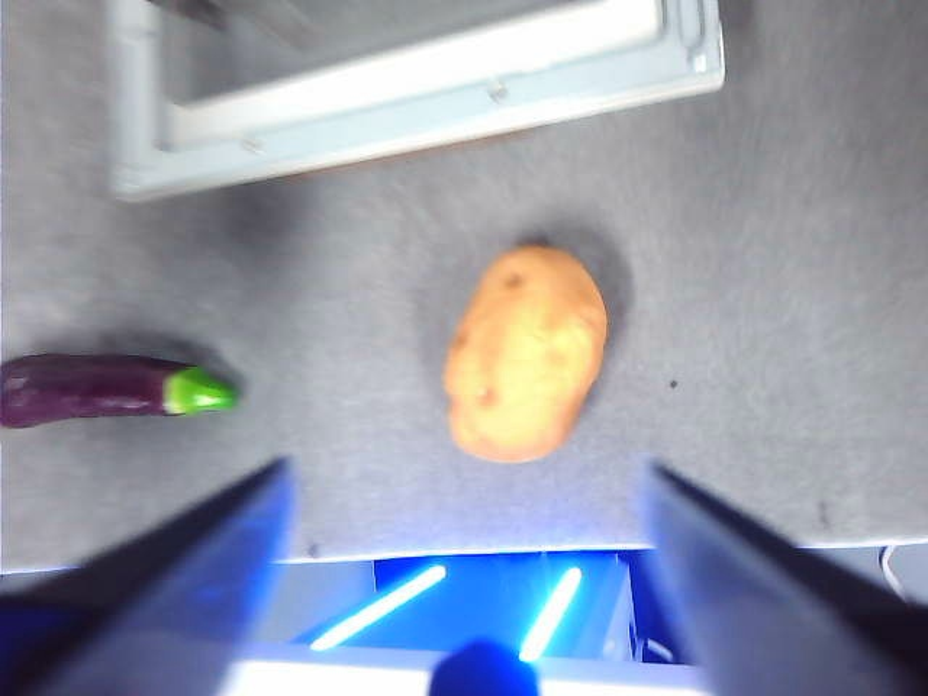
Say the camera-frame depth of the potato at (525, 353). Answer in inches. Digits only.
10.0
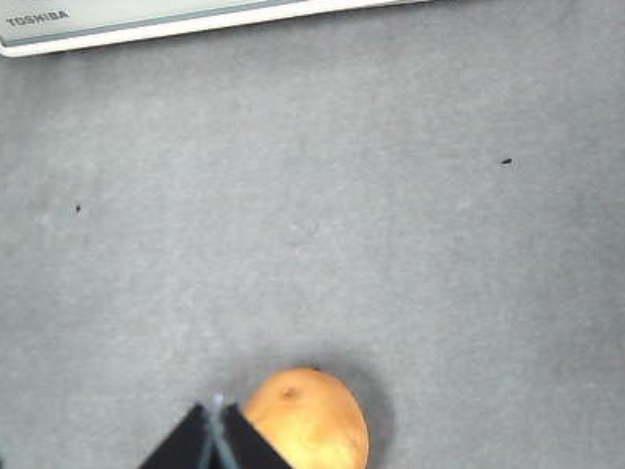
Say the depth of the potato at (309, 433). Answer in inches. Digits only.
11.7
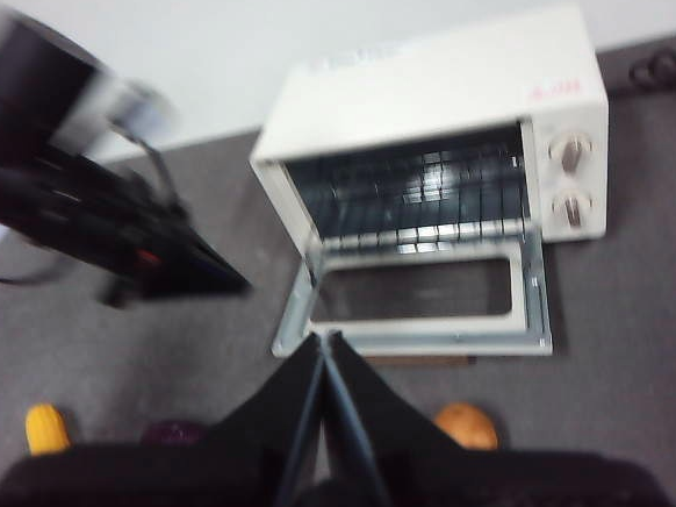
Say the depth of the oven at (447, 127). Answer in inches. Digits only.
19.7
